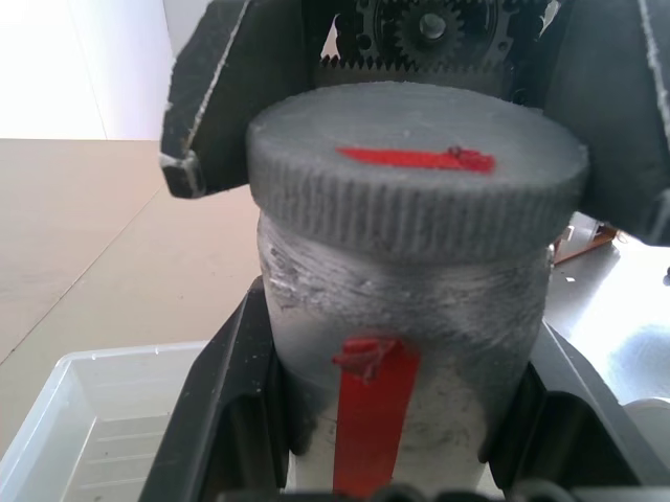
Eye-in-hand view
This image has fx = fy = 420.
Find the box and give the pixel. Not visible? Then just say "None".
Answer: (88, 419)
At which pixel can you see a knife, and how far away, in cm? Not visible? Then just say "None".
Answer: None
